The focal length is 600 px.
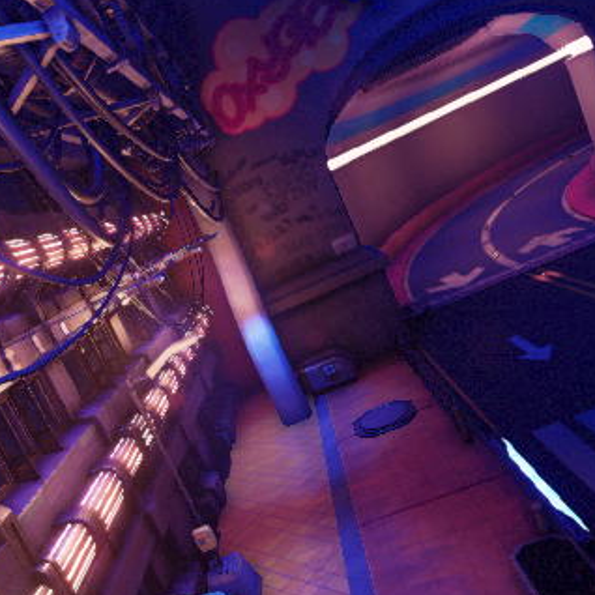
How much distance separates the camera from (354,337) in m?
25.5

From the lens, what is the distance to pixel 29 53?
253 inches

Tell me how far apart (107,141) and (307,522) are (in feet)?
34.9

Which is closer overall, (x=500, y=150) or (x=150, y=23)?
(x=150, y=23)

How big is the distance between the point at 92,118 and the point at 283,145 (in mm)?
14838

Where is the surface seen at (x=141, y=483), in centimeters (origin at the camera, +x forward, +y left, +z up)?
(1381, 381, -451)

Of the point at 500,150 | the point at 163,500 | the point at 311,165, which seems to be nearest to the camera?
the point at 163,500

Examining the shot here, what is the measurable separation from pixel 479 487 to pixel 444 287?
1945 centimetres

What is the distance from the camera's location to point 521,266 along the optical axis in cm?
3062

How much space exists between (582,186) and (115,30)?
1371 inches

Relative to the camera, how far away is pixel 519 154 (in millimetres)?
62777

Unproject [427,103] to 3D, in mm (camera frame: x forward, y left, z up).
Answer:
(56245, -10947, 16877)

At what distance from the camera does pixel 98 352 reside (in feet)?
47.0

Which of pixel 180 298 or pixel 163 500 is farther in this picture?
pixel 180 298

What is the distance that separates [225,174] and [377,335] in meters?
9.10

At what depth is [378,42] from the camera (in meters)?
26.0

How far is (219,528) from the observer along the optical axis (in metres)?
16.9

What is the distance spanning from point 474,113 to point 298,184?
41.6m

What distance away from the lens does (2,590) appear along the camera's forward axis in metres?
6.92

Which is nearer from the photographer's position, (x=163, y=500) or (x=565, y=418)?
(x=163, y=500)

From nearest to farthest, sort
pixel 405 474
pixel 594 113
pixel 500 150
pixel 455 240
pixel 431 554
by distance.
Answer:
1. pixel 431 554
2. pixel 405 474
3. pixel 594 113
4. pixel 455 240
5. pixel 500 150

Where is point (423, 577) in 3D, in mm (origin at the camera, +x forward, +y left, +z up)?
(12024, -2430, -5588)

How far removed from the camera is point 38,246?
11.7 metres
